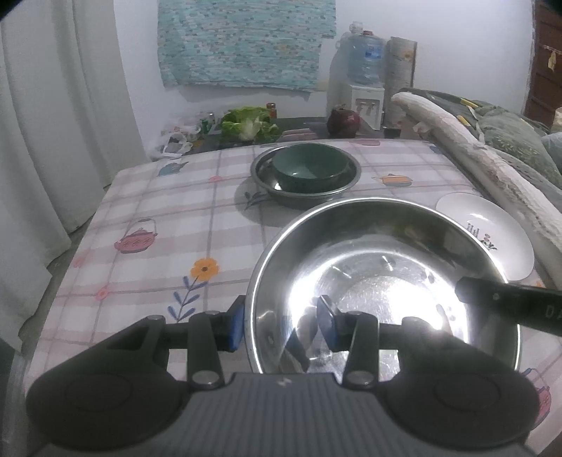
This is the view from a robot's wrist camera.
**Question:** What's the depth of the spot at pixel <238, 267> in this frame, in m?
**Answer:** 0.310 m

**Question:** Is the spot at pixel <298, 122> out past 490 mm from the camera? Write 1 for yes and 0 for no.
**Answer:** 1

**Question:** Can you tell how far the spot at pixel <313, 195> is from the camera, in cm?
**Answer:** 33.6 cm

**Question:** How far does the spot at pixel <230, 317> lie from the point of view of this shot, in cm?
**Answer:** 10.8 cm

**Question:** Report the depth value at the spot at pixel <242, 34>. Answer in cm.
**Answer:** 149.6 cm

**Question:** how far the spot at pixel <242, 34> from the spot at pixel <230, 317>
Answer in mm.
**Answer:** 2112 mm

